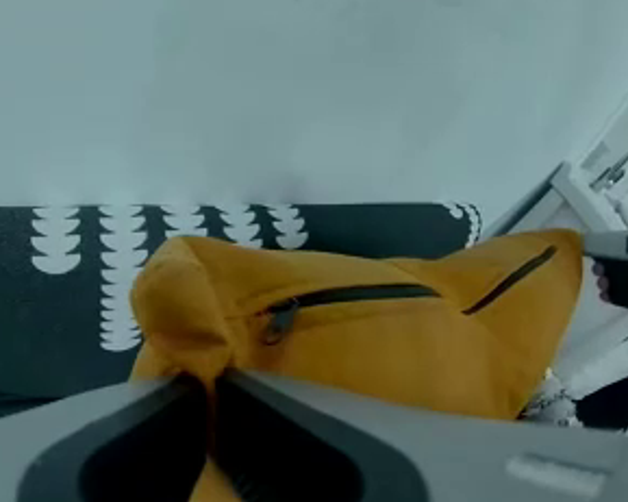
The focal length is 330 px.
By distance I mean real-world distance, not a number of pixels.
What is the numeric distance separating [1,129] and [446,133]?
1.748 ft

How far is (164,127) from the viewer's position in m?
0.252

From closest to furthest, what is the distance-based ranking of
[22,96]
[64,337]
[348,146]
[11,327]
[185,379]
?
[185,379] < [22,96] < [11,327] < [64,337] < [348,146]

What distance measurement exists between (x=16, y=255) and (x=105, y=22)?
8.63 inches

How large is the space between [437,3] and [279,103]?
193 mm

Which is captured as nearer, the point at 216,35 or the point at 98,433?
the point at 98,433

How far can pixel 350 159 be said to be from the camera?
41.3 centimetres

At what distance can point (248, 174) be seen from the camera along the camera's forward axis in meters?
0.350

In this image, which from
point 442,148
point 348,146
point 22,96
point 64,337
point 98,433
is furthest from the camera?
point 442,148

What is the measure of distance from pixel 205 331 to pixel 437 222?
590 millimetres

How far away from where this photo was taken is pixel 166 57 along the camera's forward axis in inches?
8.06

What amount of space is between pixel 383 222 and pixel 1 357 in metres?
0.542

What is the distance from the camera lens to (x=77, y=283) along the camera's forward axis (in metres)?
0.257

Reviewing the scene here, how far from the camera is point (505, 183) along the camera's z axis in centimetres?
74.8

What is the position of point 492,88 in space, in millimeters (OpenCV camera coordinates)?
(264, -217, 438)

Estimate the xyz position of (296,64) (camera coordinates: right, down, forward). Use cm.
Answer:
(-0.7, -16.5, 26.9)

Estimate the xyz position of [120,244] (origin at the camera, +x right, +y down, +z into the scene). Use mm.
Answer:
(-180, -3, 274)

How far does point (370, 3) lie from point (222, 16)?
0.445 ft

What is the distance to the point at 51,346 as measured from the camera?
0.276 metres

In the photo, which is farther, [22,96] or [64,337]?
[64,337]

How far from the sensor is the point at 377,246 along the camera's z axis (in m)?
0.500

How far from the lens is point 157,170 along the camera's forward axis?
0.284 meters

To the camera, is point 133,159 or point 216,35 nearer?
point 216,35
